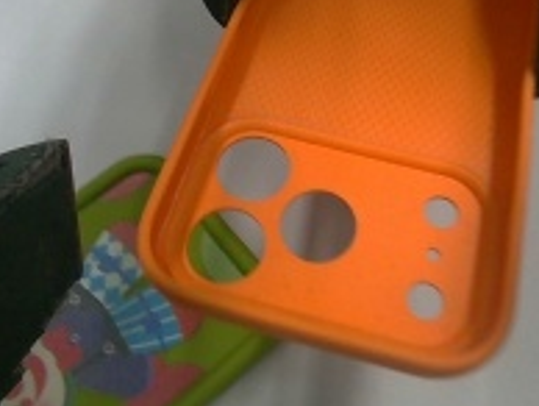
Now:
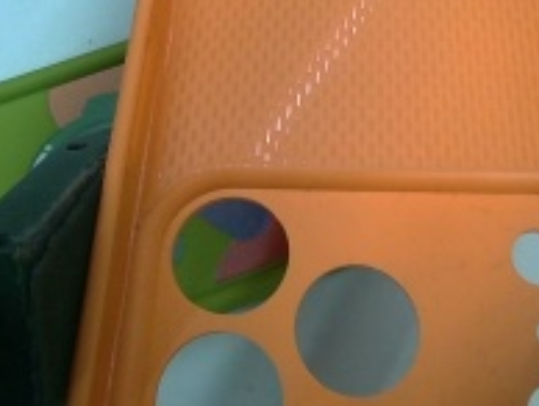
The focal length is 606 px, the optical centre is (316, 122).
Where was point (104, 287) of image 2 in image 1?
moved
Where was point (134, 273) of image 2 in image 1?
moved
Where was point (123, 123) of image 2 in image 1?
moved
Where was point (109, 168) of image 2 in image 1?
moved
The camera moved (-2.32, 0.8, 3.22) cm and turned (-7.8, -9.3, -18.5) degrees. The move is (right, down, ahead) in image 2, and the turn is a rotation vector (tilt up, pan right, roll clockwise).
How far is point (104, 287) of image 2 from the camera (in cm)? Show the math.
Same point in image 1: it moved, so can't triangulate
Depth ≈ 7.4 cm
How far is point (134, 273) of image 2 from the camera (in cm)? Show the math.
Same point in image 1: it moved, so can't triangulate
Depth ≈ 7.8 cm
